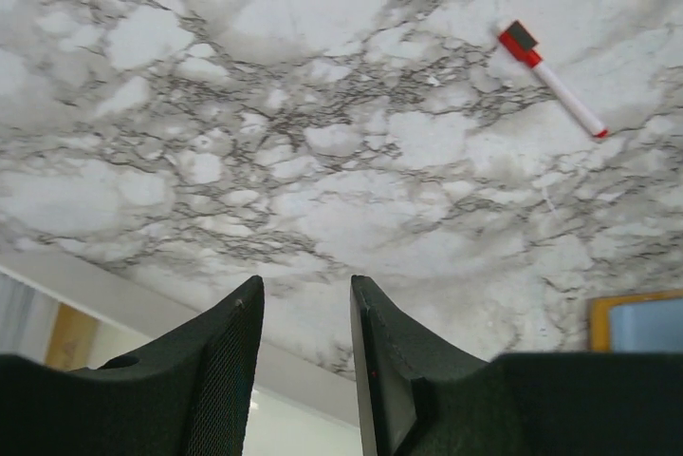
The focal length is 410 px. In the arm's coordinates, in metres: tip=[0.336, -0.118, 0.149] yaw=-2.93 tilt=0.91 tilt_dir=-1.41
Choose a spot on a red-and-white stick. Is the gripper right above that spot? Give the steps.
Red-and-white stick: at (517, 40)
Spot straight below the gripper: (299, 265)
Error right in the image: about 0.150 m
Error up in the image: about 0.157 m
Image right, in the arm's axes = (cos(yaw), sin(yaw)) = (cos(-2.93), sin(-2.93)) = (-0.978, -0.210)
Image up, in the arm's axes = (-sin(yaw), cos(yaw)) = (0.210, -0.978)
Move = error right * image right + error up * image up = 0.150 * (-0.978, -0.210) + 0.157 * (0.210, -0.978) = (-0.114, -0.185) m
Goal = tip + move = (0.336, -0.118) + (-0.114, -0.185) = (0.222, -0.303) m
Distance to move = sqrt((-0.114)^2 + (-0.185)^2) = 0.217 m
Lined up (within 0.02 m)? 0.217 >= 0.02, so no
